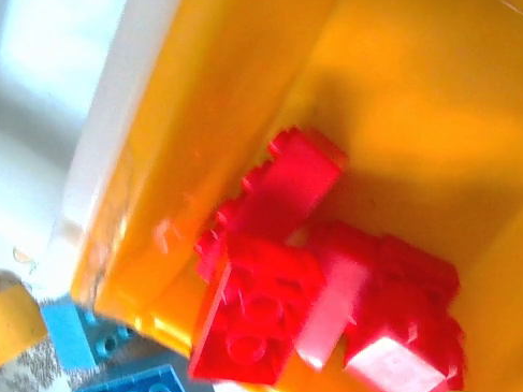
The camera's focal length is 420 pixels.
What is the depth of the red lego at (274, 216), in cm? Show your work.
Real span ≈ 2.2 cm
Edges: (242, 191), (293, 231)
Apparent span = √((293 − 242)² + (231 − 191)²) = 65 px
Distance = focal length × real span ÷ apparent span = 420 × 2.2 ÷ 65 = 14.2 cm
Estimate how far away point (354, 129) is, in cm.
15.8
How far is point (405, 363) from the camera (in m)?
0.120
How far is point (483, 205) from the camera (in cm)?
15.8
